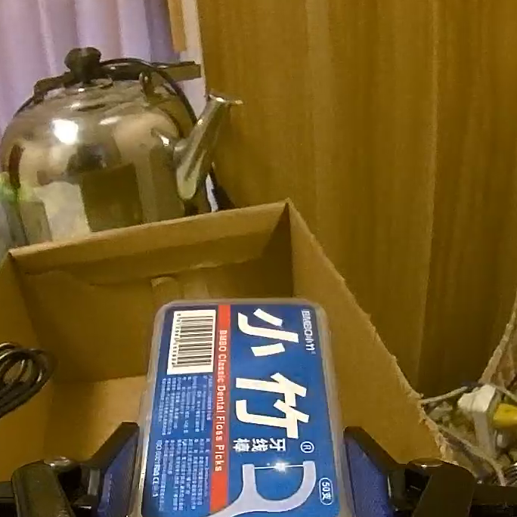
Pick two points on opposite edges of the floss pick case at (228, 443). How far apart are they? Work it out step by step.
Physical span ≈ 4.9 cm
Opposite edges: (138, 447), (343, 440)
Span in the image = √((343 − 138)² + (447 − 440)²) = 205 px
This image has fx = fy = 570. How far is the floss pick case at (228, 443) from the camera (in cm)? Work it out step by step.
Distance from the camera = focal length × physical span ÷ span in the image = 570 × 4.9 ÷ 205 = 13.6 cm
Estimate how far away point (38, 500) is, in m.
0.083
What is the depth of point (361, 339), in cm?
27.5
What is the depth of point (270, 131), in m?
0.692
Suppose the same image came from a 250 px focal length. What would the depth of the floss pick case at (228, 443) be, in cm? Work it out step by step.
Distance from the camera = focal length × physical span ÷ span in the image = 250 × 4.9 ÷ 205 = 6.0 cm
